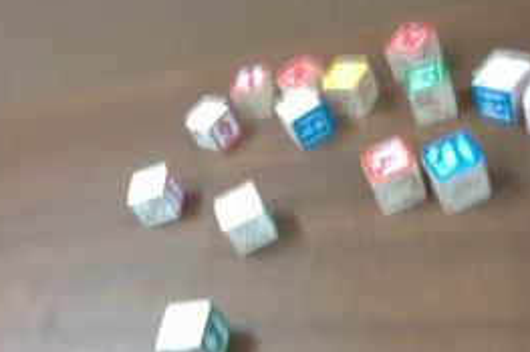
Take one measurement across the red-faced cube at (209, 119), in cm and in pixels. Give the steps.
Actual size ≈ 4.4 cm
Edges: (196, 106), (233, 143)
Apparent size = √((233 − 196)² + (143 − 106)²) = 52 px
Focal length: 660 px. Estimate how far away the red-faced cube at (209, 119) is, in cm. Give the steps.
Distance = focal length × actual size ÷ apparent size = 660 × 4.4 ÷ 52 = 55.8 cm
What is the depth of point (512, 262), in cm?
36.3
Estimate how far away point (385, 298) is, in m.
0.380
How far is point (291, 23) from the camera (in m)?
0.636
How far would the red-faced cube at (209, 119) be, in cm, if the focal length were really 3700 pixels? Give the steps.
Distance = focal length × actual size ÷ apparent size = 3700 × 4.4 ÷ 52 = 313.1 cm
